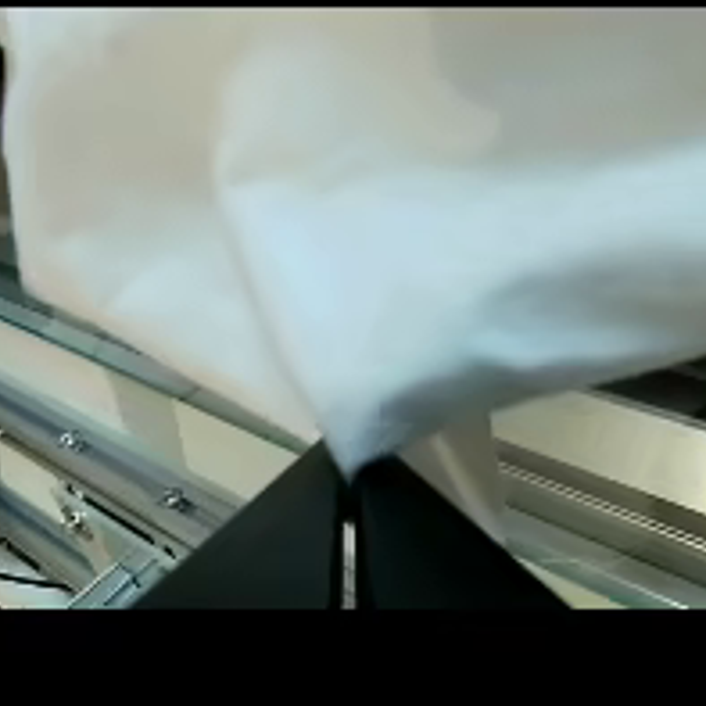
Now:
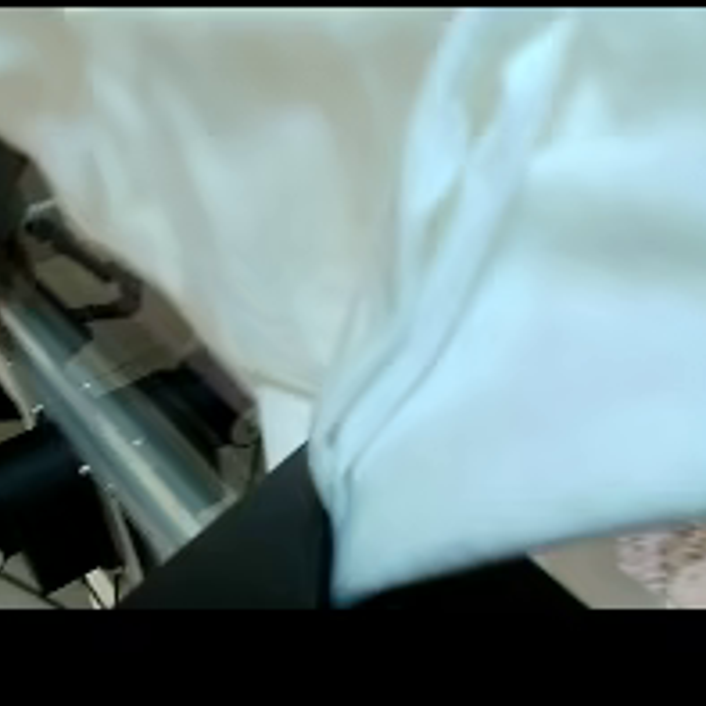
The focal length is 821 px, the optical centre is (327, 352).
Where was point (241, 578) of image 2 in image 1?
on the gripper
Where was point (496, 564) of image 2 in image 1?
on the gripper
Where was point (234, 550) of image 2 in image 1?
on the gripper
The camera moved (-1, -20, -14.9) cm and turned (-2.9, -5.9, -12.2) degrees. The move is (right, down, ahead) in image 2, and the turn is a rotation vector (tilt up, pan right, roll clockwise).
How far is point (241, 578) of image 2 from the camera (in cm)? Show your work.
Same point in image 1: it moves with the camera, so can't triangulate
Depth ~ 10.4 cm
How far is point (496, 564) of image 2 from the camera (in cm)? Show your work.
Same point in image 1: it moves with the camera, so can't triangulate
Depth ~ 10.6 cm
